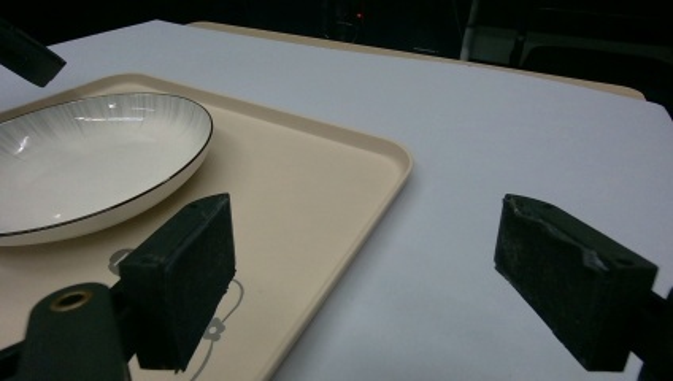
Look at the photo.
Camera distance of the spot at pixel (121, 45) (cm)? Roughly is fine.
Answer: 55
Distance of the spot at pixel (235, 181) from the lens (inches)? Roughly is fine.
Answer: 10
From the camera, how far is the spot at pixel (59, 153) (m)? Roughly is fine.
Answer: 0.29
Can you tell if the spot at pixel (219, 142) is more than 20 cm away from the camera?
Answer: Yes.
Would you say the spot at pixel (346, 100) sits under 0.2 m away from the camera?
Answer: No.
